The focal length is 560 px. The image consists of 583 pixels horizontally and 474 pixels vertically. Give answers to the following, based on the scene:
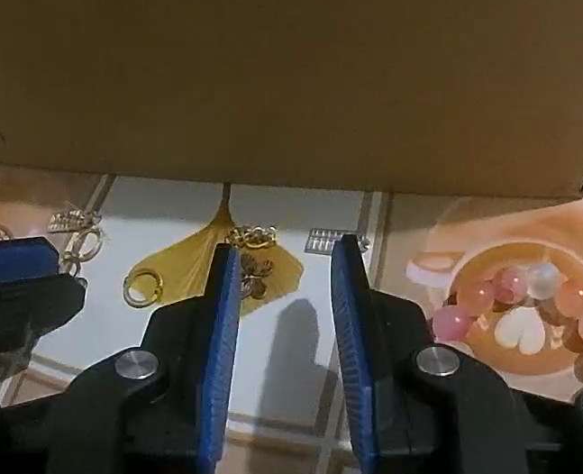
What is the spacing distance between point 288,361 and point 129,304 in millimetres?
52

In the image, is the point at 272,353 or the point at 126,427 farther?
the point at 272,353

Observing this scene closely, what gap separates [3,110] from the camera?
0.561 feet

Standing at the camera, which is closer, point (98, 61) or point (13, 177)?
point (98, 61)

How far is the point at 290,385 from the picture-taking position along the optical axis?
140 mm

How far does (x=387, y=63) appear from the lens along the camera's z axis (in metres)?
0.120

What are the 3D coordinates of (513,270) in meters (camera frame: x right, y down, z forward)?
(0.060, 0.011, 0.143)

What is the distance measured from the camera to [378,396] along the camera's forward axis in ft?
0.265

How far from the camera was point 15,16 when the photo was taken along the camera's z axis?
12.8cm

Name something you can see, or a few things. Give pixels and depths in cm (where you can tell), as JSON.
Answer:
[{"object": "pink bead bracelet", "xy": [540, 314]}, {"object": "gold charm", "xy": [256, 264], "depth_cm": 16.1}]

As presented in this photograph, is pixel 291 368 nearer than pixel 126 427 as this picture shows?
No

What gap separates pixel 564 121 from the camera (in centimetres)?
12.4

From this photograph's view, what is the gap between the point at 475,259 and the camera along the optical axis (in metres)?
0.148

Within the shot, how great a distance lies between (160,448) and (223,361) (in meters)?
0.024

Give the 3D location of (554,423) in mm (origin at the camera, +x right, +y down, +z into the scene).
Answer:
(40, 30, 75)

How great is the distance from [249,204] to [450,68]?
79mm

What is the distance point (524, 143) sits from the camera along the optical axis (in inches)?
5.29
